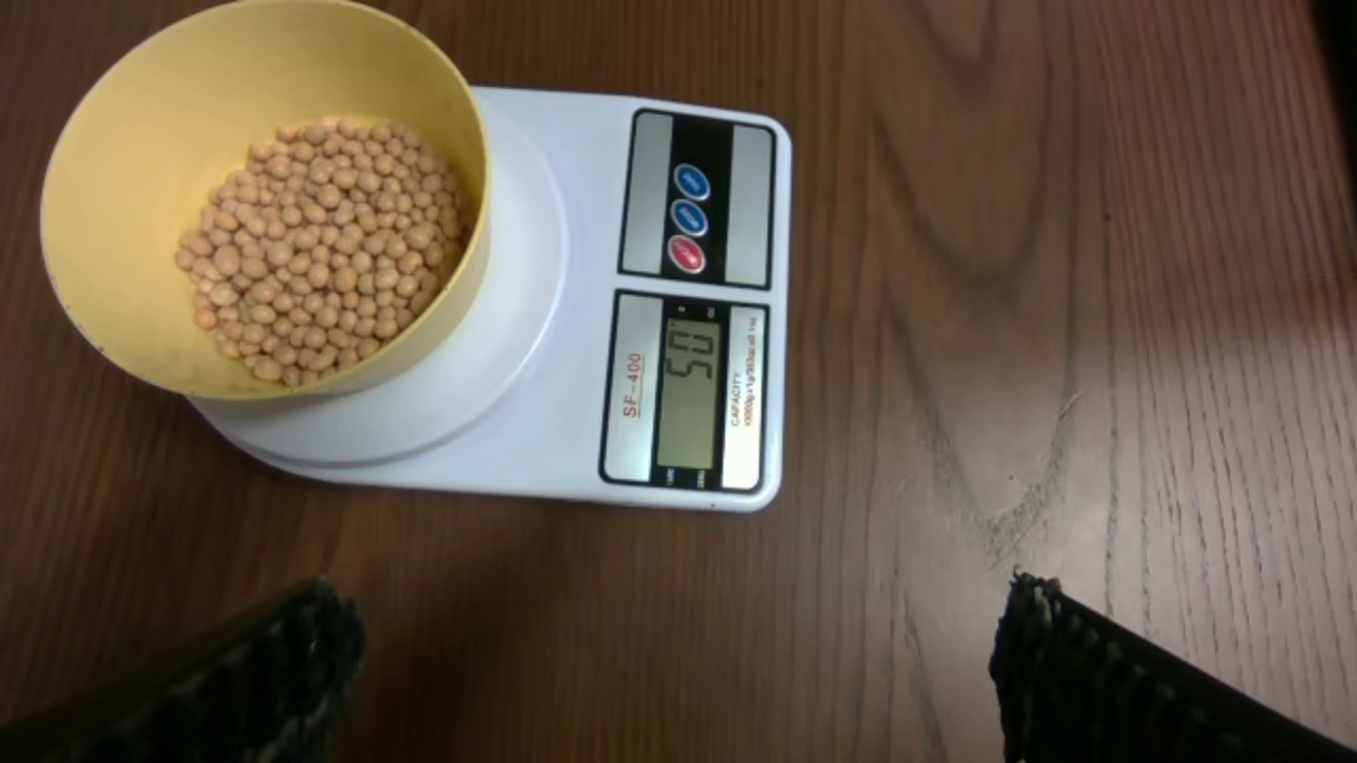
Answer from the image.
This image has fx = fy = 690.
The longest visible dimension of the display is 5.1 cm.
In camera coordinates, the white scale has a depth of 23.5 cm.
The estimated distance from the display at (690, 335) to the yellow bowl at (261, 64) is 15.9 cm.
Edge to edge, the display spans 1.8 cm.
